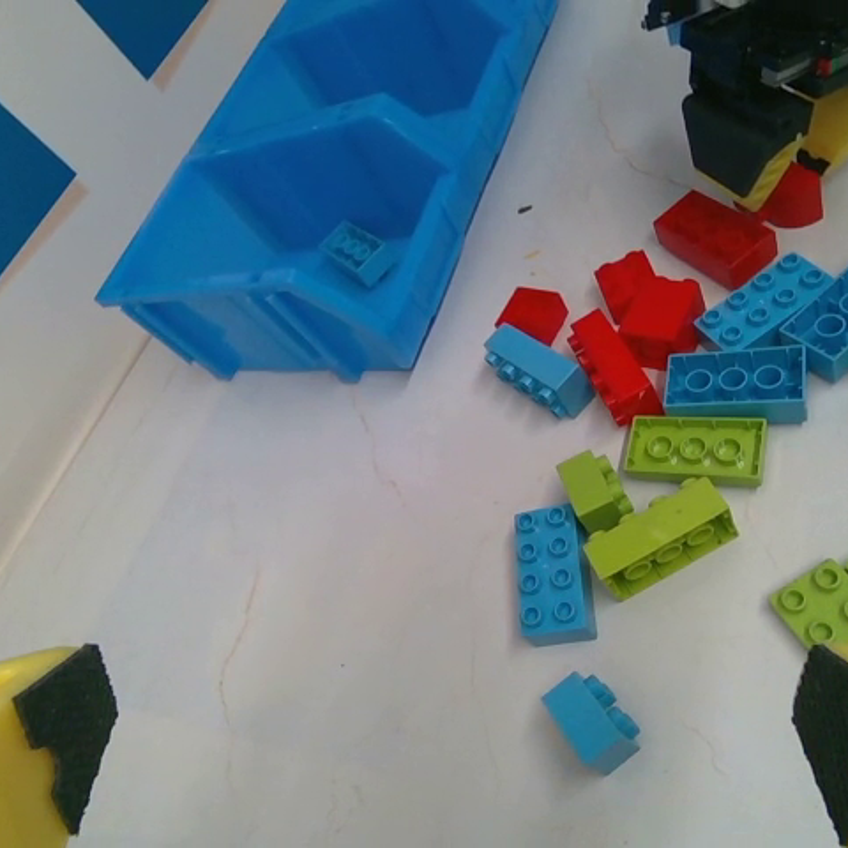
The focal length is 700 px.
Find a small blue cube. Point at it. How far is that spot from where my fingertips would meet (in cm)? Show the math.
Where the fingertips would meet: at (448, 681), depth ≈ 9.4 cm
Small blue cube: at (590, 719), depth ≈ 27.9 cm
Forward = object depth - fingertip depth = 27.9 - 9.4 = 18.5 cm
Right of the fingertips ≈ 6.1 cm
Down from the fingertips ≈ 8.5 cm
Total distance = sqrt(forward^2 + right^2 + down^2) = sqrt(18.5^2 + 6.1^2 + 8.5^2) = 21.3 cm
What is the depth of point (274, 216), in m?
0.586
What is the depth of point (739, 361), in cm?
34.2
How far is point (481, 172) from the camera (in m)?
0.507
